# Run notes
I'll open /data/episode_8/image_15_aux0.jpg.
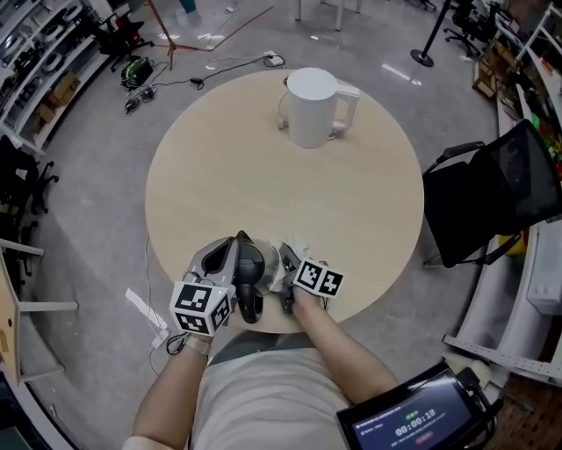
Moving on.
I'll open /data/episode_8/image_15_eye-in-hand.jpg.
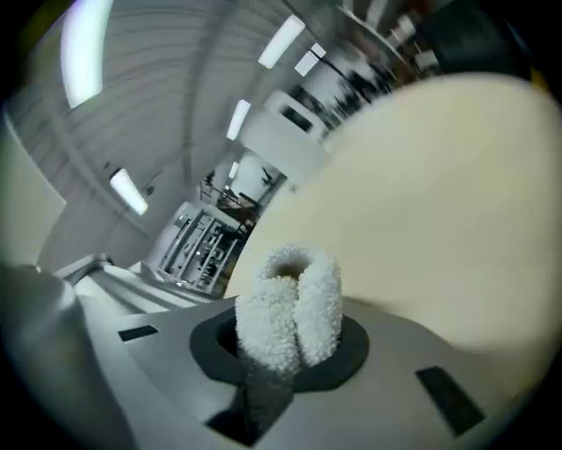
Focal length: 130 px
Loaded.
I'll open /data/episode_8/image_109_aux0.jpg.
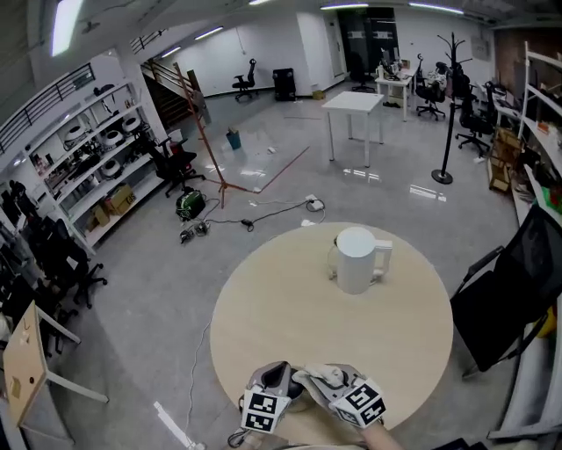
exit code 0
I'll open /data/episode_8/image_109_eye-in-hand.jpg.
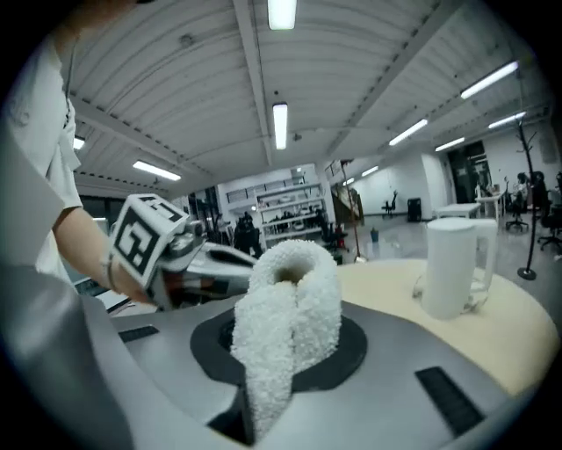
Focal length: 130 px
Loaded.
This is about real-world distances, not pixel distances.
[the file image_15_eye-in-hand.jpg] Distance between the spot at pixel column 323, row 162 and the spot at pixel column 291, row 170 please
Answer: 8.9 cm
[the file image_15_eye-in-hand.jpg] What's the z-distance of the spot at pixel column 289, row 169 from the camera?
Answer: 35.6 cm, roughly.
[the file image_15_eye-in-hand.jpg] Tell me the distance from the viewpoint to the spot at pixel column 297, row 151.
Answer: Close to 32.1 cm.
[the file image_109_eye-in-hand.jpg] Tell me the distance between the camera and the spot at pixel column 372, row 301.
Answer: Somewhere near 36.1 cm.
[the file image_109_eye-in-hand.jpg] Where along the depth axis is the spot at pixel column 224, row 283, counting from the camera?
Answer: Approximately 12.6 cm.
